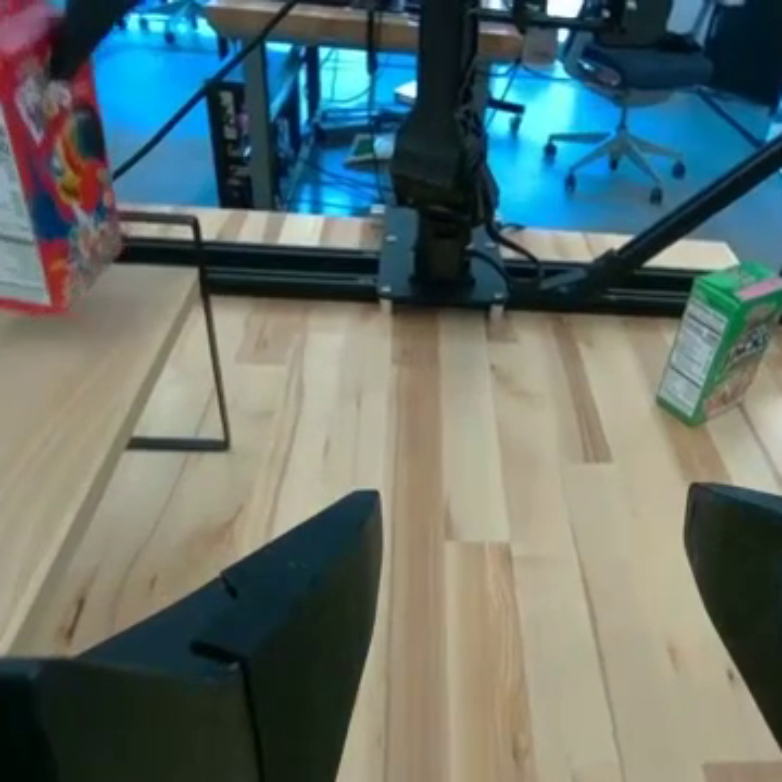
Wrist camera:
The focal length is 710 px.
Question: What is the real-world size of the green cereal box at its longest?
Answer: about 136 mm

